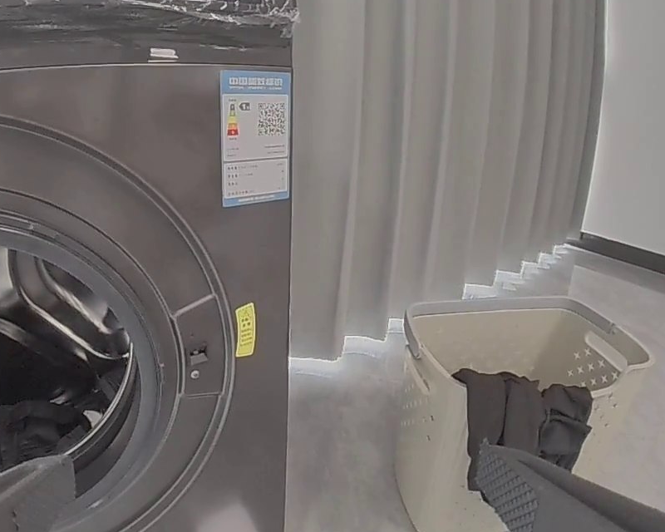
Need the camera-distance difference: the surface at column 435, row 264 minus the cream perforated laundry basket at column 431, row 438. by 80.3 centimeters
Need the camera-distance difference: the surface at column 317, row 375 minus the grey washing machine at column 17, row 87. by 91.3 centimeters
Need the camera-distance difference: the surface at column 304, row 407 minus the black garment at column 521, row 412. by 50.1 centimeters
Need the camera-distance difference: the surface at column 361, row 120 minus the surface at column 21, row 108. by 80.3 centimeters
Depth estimate for the surface at column 636, row 443, please. The surface at column 636, row 443 sits about 89.4 centimeters away.
Please determine how far apart the surface at column 435, row 264 and the cream perforated laundry basket at column 431, row 438 are. Approximately 86.4 centimeters.
What is the Euclidean distance between the black garment at column 521, row 412 and the grey washing machine at column 17, row 87? About 59.2 centimeters, straight-line.
distance from the surface at column 361, row 120 to the surface at column 304, row 407? They're about 70.2 centimeters apart.
